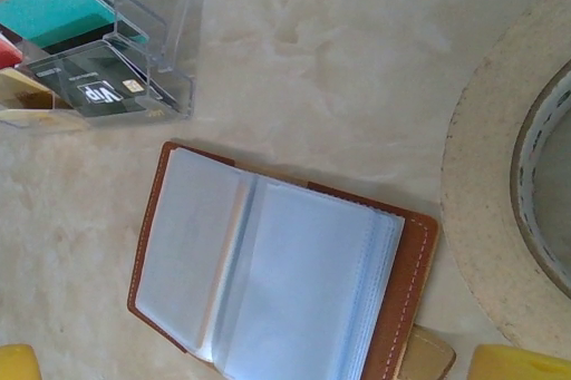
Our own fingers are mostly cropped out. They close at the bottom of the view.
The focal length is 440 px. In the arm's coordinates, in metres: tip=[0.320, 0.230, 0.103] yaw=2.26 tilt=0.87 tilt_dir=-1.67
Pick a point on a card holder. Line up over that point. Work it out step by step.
Card holder: pixel (274, 299)
Spot straight below the gripper: (402, 320)
Offset right in the image ≈ -0.055 m
Offset up in the image ≈ 0.005 m
Image right, in the arm's axes = (cos(yaw), sin(yaw)) = (cos(2.26), sin(2.26)) = (-0.636, 0.772)
Image up, in the arm's axes = (-sin(yaw), cos(yaw)) = (-0.772, -0.636)
Move = offset right × image right + offset up × image up = -0.055 × (-0.636, 0.772) + 0.005 × (-0.772, -0.636) = (0.031, -0.046) m
New position = tip + move = (0.320, 0.230) + (0.031, -0.046) = (0.351, 0.184) m
Length of the move = √(0.031² + (-0.046)²) = 0.055 m
Lined up before the move (within 0.02 m)? 0.055 ≥ 0.02, so no
